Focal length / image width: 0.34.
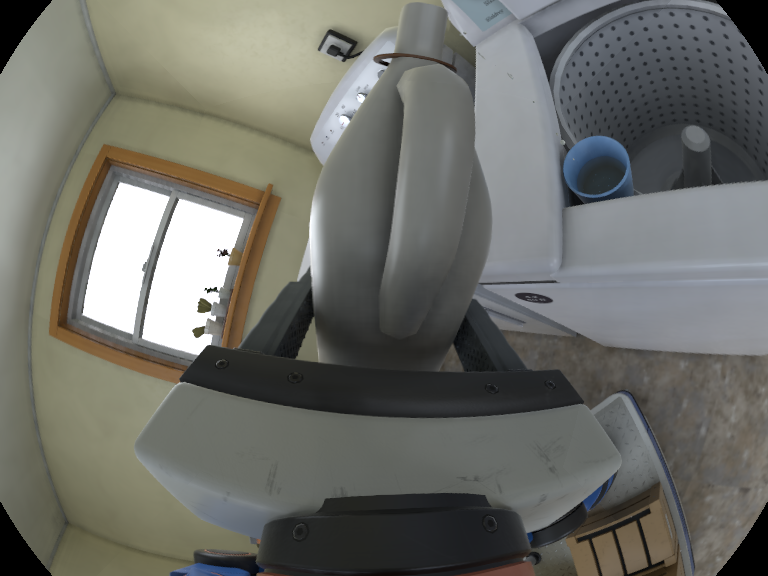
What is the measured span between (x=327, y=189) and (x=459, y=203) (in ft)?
0.172

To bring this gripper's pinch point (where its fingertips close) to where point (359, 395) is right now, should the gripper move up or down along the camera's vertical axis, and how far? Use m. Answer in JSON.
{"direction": "down", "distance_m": 0.034}

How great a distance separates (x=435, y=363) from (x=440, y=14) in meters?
0.178

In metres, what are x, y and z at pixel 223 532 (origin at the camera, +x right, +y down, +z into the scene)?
(-1.006, 1.533, 0.922)

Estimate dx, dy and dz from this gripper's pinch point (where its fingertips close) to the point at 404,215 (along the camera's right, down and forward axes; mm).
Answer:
(7, -14, -141)

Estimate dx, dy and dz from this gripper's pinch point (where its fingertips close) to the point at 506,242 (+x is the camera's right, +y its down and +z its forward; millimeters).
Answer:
(124, -41, 34)

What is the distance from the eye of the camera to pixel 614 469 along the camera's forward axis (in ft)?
0.132

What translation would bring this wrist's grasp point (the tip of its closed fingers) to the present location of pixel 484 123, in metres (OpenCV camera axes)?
(0.144, -0.229, 0.099)

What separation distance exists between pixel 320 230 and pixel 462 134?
0.204 feet

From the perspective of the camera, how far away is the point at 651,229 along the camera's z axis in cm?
12.6

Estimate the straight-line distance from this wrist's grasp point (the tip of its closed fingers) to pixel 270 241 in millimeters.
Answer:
1172

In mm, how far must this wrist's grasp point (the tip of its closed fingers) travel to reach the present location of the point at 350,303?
104

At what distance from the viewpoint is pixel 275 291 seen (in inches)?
48.28

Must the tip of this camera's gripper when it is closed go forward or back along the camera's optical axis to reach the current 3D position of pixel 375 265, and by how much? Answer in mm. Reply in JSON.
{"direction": "back", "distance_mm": 116}

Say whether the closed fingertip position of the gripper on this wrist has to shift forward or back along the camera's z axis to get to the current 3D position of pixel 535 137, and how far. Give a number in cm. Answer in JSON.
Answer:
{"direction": "forward", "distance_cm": 2.0}

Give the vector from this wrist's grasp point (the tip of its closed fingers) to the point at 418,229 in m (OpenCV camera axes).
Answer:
(0.010, -0.010, -0.142)

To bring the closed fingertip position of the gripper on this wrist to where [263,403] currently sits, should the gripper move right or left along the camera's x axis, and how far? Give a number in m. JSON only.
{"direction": "left", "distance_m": 0.029}

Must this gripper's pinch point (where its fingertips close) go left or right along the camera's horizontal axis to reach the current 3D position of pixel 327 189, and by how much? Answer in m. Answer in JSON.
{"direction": "left", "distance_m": 0.020}

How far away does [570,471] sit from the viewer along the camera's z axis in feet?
0.137

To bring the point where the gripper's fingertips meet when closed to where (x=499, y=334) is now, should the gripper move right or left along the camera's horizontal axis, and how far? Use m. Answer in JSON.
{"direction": "right", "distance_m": 0.061}
